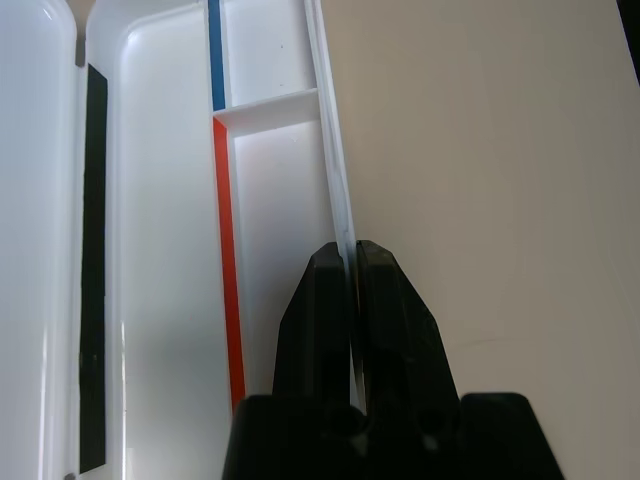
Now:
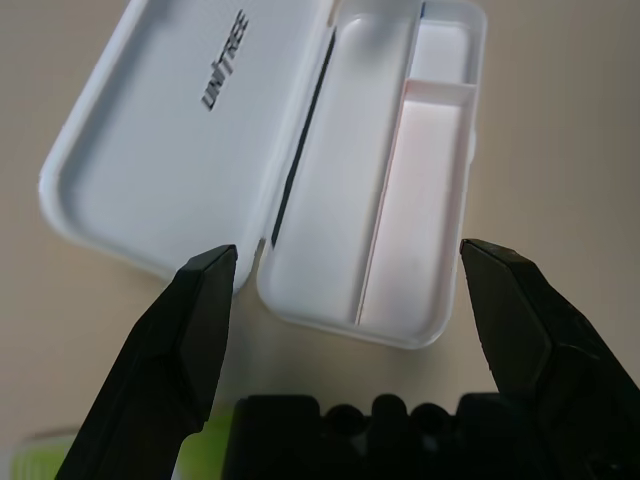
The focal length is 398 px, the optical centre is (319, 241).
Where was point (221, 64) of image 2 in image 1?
out of view
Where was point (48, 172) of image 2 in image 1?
out of view
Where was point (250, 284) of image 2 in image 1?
out of view
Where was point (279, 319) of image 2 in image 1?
out of view
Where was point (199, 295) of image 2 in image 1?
on the gripper
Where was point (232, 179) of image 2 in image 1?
out of view
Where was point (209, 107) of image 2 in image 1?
out of view
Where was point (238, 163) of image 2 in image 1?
out of view
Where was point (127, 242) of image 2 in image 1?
out of view
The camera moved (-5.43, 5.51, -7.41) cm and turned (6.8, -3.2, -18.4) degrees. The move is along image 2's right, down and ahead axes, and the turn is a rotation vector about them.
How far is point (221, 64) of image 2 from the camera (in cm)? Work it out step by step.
Same point in image 1: out of view, so can't triangulate
Depth by eye ≈ 17.1 cm
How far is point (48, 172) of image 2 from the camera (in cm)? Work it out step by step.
Same point in image 1: out of view, so can't triangulate
Depth by eye ≈ 11.2 cm
